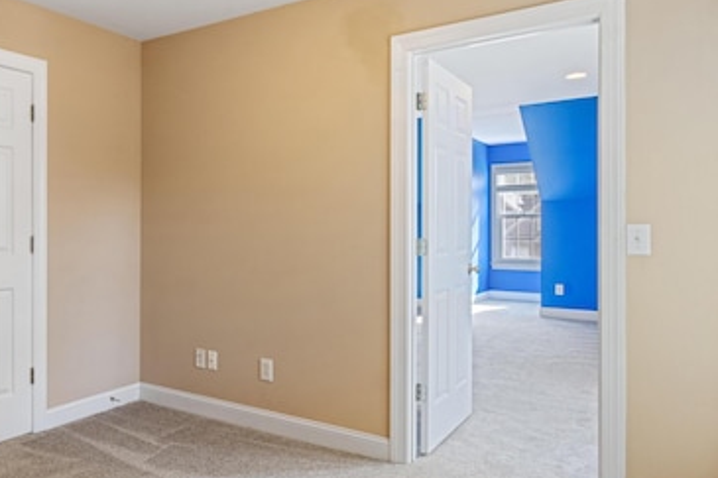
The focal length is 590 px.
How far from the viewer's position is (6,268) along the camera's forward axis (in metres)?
2.92

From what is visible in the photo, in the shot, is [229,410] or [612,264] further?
[229,410]

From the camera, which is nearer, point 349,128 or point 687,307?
point 687,307

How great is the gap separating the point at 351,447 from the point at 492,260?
25.0 feet

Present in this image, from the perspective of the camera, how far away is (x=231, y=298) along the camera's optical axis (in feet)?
11.4

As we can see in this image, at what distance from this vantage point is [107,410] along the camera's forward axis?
11.4ft

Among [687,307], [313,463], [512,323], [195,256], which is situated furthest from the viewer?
[512,323]

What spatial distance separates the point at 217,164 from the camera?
11.5 feet

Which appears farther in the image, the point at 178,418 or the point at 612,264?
the point at 178,418

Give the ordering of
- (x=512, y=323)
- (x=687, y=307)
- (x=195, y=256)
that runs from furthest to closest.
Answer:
1. (x=512, y=323)
2. (x=195, y=256)
3. (x=687, y=307)

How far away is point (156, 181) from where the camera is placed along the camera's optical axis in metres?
3.71

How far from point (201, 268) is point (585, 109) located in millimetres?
4974

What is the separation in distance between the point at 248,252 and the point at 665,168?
2059 mm

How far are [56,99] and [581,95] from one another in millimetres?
5179

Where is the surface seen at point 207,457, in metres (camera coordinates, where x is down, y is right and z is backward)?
(1.12, -0.78, -2.91)

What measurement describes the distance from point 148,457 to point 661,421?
89.4 inches

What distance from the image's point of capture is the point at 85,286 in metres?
3.38

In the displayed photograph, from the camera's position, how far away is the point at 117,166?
3.59m

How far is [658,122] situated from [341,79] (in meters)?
1.43

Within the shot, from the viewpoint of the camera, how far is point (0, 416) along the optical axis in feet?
9.51

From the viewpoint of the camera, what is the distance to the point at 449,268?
11.2ft

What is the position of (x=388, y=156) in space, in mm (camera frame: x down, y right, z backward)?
(-416, 127, -3029)

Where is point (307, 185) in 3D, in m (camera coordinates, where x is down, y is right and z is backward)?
(-0.29, -0.30, -3.24)
